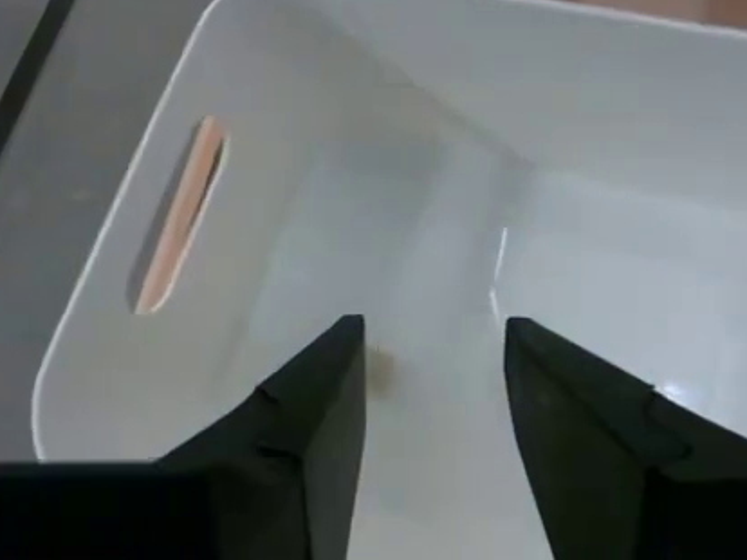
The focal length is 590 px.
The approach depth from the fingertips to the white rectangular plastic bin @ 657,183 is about 9 centimeters.
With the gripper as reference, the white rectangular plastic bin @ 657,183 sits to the right.
